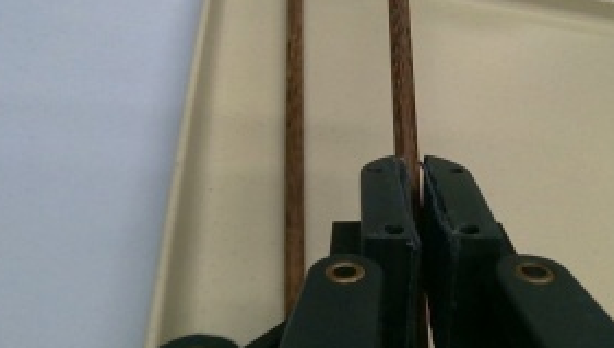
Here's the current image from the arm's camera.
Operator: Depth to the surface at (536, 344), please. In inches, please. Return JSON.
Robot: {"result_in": 2}
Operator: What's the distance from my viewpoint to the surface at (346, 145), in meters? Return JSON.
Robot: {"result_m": 0.17}
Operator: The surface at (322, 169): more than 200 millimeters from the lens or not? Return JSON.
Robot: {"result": false}
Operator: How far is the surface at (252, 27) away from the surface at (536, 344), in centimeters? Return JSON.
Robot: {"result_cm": 18}
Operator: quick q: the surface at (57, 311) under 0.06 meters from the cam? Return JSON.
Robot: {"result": false}
